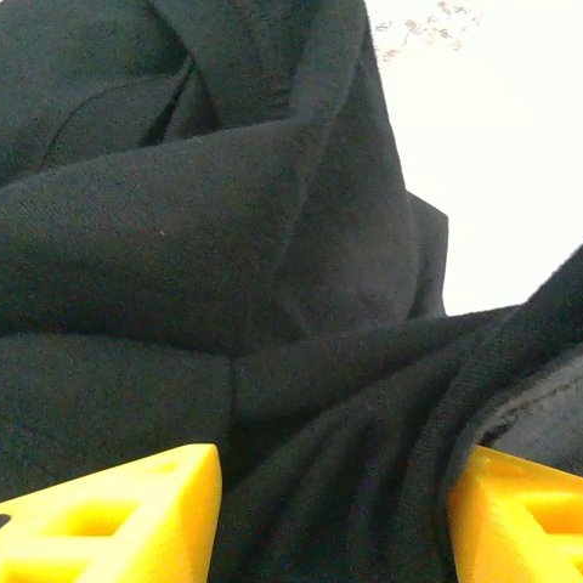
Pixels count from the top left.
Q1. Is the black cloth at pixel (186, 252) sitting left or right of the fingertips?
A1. Left.

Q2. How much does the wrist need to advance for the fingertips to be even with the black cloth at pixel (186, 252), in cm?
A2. Roughly 3.3 cm.

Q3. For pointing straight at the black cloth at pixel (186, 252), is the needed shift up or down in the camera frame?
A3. Up.

